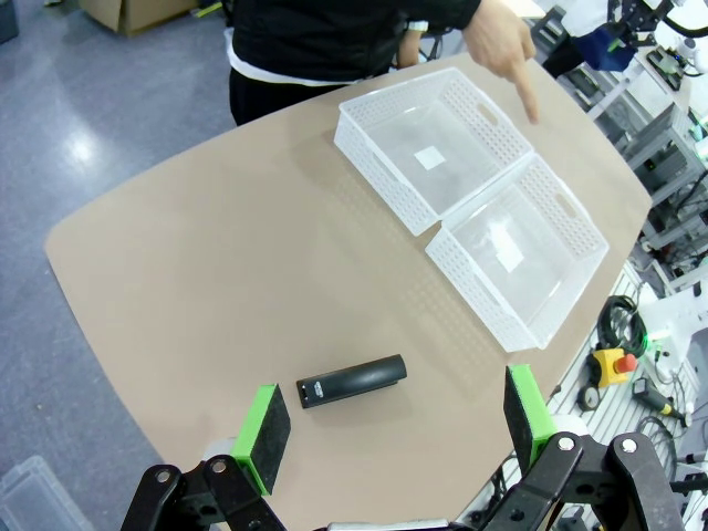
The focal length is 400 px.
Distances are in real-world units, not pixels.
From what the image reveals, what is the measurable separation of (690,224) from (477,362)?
2.424 metres

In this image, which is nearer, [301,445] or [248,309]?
[301,445]

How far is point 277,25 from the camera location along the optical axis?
579 millimetres

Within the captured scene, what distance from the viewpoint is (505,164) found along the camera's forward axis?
0.683 m

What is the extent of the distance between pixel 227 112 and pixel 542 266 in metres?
1.545

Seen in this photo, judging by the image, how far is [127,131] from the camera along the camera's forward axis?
4.837ft

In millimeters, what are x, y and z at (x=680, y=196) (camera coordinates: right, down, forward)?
(2228, -512, 2061)

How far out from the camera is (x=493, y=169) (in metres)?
0.681

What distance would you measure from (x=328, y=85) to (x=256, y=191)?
13.43 inches

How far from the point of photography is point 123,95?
1533 mm

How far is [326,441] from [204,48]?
2.078 metres

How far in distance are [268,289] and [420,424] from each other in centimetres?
24.8

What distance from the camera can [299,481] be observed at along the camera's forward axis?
0.396 metres

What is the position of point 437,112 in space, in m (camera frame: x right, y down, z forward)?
(0.153, -0.295, 0.694)

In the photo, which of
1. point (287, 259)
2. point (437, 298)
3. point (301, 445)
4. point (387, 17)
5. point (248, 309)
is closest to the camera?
point (301, 445)

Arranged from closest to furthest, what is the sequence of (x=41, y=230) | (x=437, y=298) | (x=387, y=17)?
(x=437, y=298), (x=387, y=17), (x=41, y=230)

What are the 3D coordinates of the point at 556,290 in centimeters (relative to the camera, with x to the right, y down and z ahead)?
(33.8, 3.2, 61.4)

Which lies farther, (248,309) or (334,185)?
(334,185)

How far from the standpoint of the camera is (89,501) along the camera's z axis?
36.48 inches

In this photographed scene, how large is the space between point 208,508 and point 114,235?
439 millimetres

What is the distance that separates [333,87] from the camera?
0.755 m

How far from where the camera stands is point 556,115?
0.858 metres

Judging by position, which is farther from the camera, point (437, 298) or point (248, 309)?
point (437, 298)
